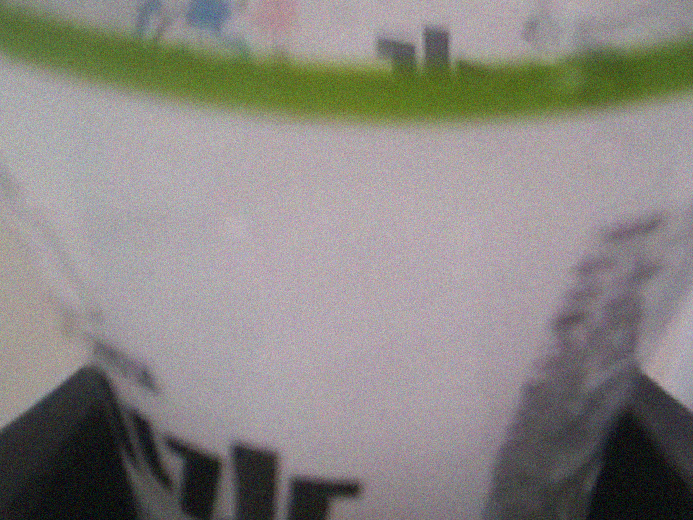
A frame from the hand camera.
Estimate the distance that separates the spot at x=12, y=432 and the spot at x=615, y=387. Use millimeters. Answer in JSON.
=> {"answer_mm": 71}
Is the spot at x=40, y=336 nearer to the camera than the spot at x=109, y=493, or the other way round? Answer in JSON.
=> {"answer": "spot at x=109, y=493"}
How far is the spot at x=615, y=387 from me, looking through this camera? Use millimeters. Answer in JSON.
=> {"answer_mm": 100}
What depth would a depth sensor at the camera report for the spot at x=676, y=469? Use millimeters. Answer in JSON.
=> {"answer_mm": 83}
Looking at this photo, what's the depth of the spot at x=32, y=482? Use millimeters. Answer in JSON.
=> {"answer_mm": 79}
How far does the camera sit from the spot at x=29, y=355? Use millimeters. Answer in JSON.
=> {"answer_mm": 244}
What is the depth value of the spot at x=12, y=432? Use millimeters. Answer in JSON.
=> {"answer_mm": 90}
